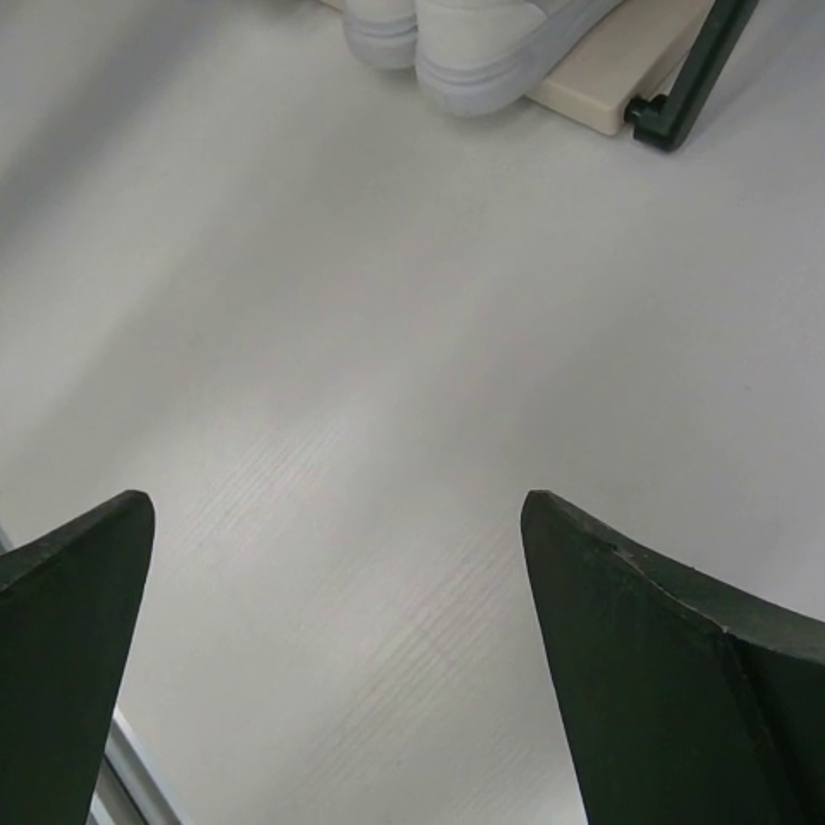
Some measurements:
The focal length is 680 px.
(1) Compute the distance along the gripper's forward axis from the finger tips to the sole near (468, 93). (Unit: inches)
Solution: Something like 12.0 inches.
(2) Teleop check — nudging the hand 20 inches forward, would it still be short of the white sneaker near (487, 52)?
Solution: no
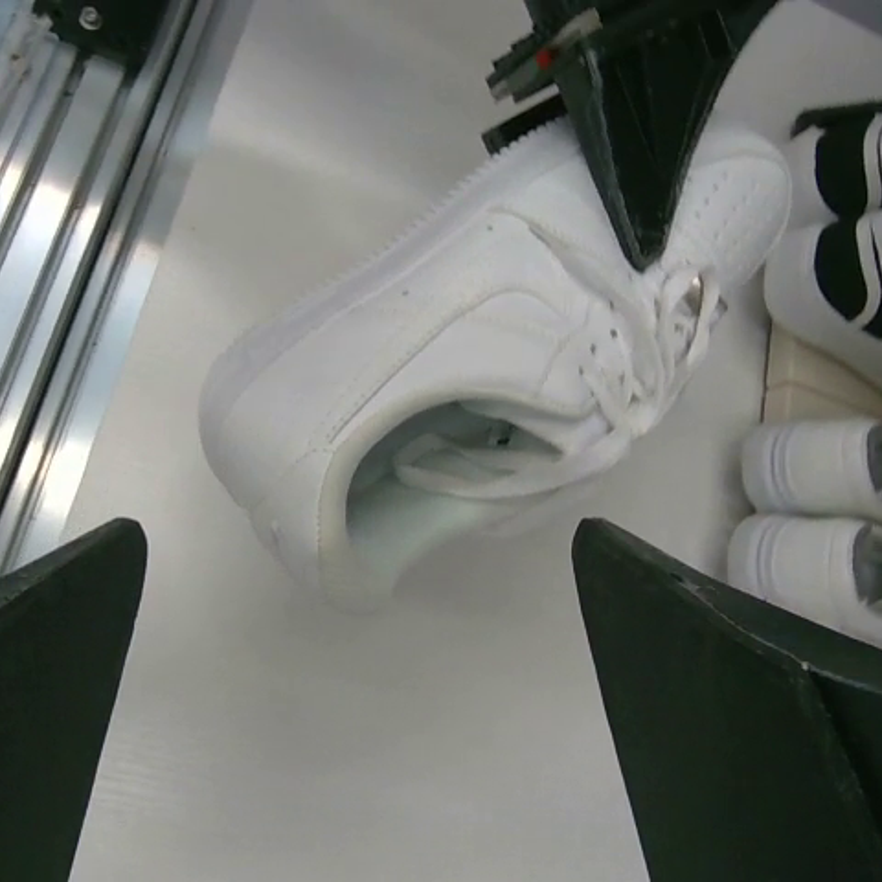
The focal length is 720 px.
(3) Compute the distance along the gripper's forward axis from the finger tips to the chunky white sneaker near (866, 469). (Unit: inches)
Solution: Something like 7.4 inches.
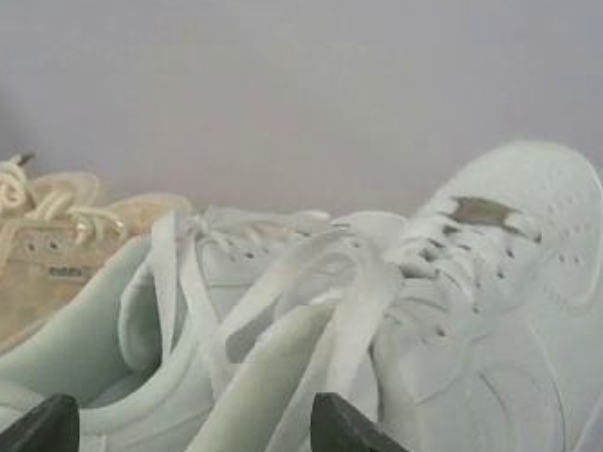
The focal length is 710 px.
(4) Compute the distance along the gripper's forward axis from the finger tips to the white sneaker near (136, 349). (Unit: inches)
Solution: Something like 3.3 inches.
